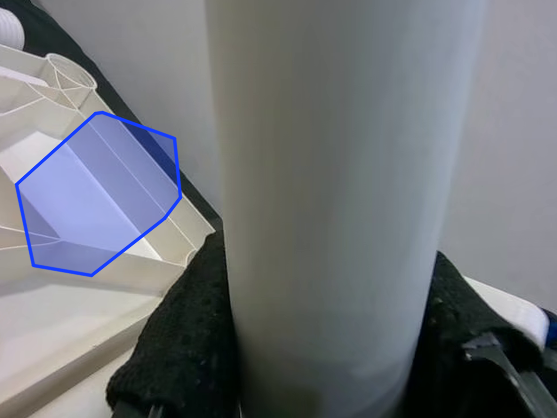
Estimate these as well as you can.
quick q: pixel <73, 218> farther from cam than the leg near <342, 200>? yep
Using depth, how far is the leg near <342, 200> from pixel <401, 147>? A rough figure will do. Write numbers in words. one centimetre
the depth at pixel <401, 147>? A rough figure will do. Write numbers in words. five centimetres
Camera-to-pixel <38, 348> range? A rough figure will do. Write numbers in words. twenty centimetres
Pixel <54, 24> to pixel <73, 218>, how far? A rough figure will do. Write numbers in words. forty-two centimetres
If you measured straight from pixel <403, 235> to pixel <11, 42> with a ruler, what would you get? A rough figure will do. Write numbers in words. forty-two centimetres
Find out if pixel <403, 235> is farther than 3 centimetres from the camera yep
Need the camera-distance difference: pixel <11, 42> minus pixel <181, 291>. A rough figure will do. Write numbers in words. twenty-eight centimetres
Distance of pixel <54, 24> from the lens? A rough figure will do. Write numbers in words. fifty-five centimetres
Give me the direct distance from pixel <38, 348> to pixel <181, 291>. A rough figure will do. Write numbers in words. eighteen centimetres
